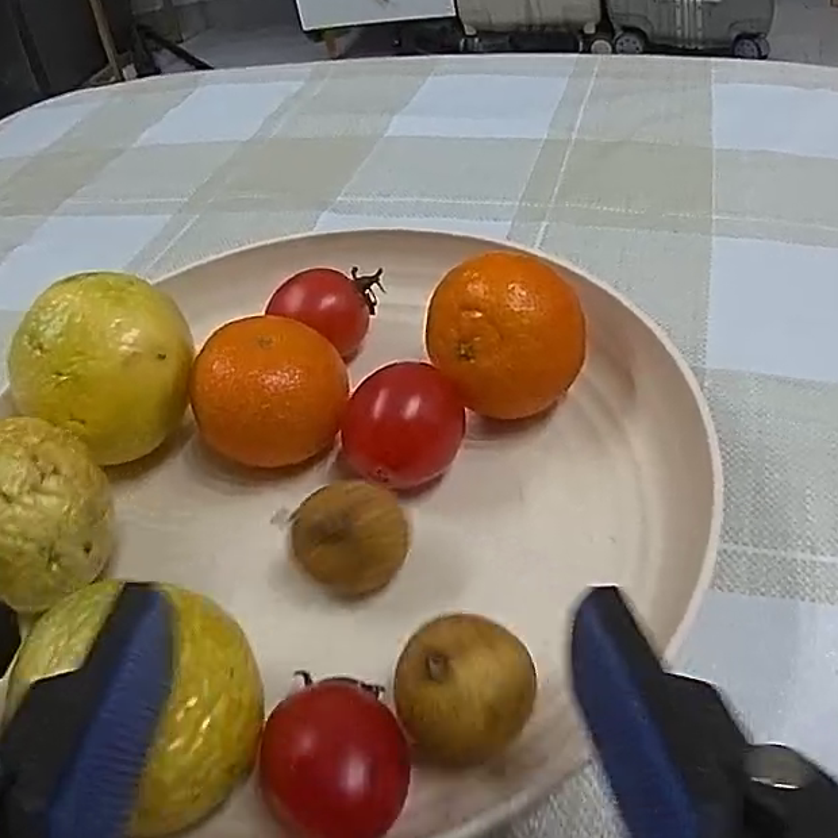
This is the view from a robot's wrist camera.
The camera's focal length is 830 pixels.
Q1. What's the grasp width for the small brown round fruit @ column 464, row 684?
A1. 26 millimeters

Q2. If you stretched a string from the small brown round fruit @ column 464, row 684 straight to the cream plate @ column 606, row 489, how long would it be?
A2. 72 millimeters

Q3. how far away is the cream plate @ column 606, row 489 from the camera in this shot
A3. 194 millimeters

